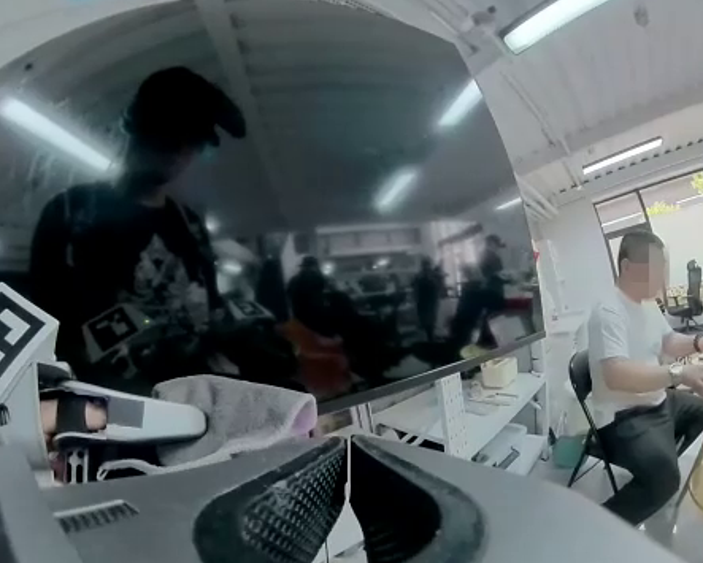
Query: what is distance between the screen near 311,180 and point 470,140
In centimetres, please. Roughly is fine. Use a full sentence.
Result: Between the screen near 311,180 and point 470,140, the distance is 31cm.
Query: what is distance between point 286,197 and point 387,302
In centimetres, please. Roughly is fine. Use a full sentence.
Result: Between point 286,197 and point 387,302, the distance is 16cm.
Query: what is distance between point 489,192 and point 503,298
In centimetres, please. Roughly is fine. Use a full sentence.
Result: Between point 489,192 and point 503,298, the distance is 18cm.
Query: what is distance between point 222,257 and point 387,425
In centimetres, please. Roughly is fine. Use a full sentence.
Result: Between point 222,257 and point 387,425, the distance is 116cm.
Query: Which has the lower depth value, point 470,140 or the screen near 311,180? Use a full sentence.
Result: Of point 470,140 and the screen near 311,180, the lower depth value goes to the screen near 311,180.
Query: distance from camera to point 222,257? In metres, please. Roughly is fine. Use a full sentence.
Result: Along the camera's viewing axis, point 222,257 is 0.22m out.
